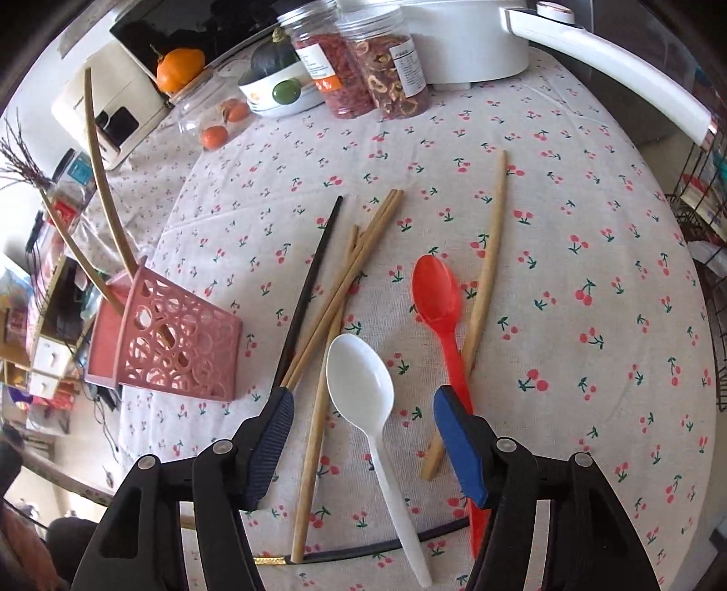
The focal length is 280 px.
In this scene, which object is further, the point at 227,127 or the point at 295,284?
the point at 227,127

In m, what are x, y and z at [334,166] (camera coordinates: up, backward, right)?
(0.139, -0.225, -0.029)

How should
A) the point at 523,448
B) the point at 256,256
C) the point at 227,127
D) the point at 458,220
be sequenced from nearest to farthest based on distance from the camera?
the point at 523,448, the point at 458,220, the point at 256,256, the point at 227,127

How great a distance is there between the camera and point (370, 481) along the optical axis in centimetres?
13.9

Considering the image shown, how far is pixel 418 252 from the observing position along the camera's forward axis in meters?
0.175

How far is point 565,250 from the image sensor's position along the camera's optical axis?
0.463ft

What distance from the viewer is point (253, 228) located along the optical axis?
23.4cm

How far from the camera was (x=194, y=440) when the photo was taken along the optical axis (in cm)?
18.8

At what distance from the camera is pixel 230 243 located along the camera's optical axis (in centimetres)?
24.0

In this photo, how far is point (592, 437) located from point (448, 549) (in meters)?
0.100

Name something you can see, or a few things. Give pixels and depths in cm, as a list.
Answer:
- red spoon (439, 294): 15.3 cm
- white plastic spoon (363, 386): 14.5 cm
- cherry-print cloth (569, 227): 14.4 cm

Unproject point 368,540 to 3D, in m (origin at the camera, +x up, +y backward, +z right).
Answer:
(-0.128, -0.126, 0.001)

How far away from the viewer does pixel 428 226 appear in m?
0.178

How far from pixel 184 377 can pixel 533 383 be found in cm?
20.4

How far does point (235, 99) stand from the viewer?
31.5cm

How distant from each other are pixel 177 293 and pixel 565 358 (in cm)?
23.2

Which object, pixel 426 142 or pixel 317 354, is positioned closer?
pixel 317 354

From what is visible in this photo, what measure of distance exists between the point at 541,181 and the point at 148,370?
28.6 cm
